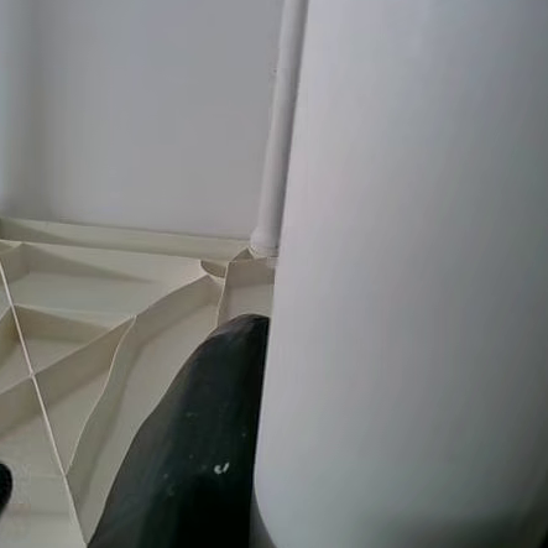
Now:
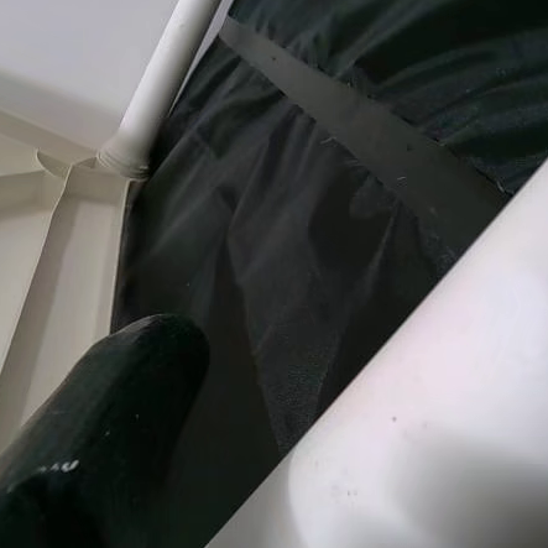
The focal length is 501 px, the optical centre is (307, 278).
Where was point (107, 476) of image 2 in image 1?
on the gripper
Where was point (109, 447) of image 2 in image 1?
on the gripper
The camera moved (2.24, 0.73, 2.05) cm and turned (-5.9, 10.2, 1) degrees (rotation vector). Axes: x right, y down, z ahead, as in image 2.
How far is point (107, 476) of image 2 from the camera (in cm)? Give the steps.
In image 1: it moves with the camera, so can't triangulate
Depth by eye ≈ 6.1 cm
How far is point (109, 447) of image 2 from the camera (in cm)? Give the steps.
In image 1: it moves with the camera, so can't triangulate
Depth by eye ≈ 6.2 cm
